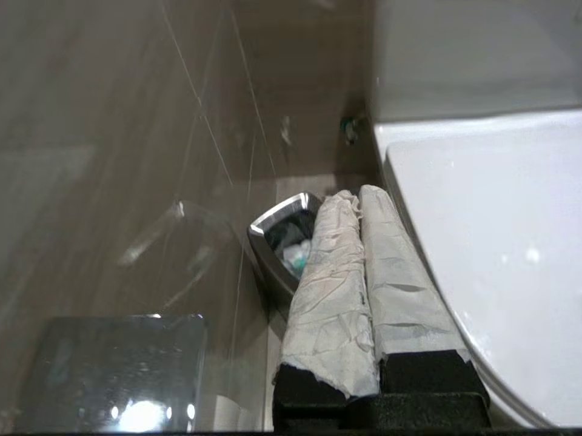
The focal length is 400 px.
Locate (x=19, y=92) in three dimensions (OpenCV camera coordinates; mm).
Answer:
(-171, -79, 261)

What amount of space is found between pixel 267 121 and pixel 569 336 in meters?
0.893

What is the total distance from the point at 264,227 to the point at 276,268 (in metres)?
0.103

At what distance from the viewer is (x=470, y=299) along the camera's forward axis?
49.5 cm

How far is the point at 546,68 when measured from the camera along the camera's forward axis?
652 millimetres

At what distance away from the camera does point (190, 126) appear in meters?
0.569

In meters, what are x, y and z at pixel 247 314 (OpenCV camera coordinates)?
(-0.088, 0.201, 0.820)

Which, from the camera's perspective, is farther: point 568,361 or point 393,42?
point 393,42

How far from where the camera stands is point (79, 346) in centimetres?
26.3

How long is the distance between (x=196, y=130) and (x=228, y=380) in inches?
16.20

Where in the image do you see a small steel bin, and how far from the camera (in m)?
[281, 236], 0.894 m

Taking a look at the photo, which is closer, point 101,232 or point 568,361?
point 101,232

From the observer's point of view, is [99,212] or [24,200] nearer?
[24,200]

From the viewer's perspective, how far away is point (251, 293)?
2.853 ft

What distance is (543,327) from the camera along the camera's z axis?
1.507 ft

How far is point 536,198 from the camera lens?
1.854ft

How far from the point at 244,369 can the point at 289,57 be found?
2.329 ft

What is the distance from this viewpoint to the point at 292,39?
910 millimetres
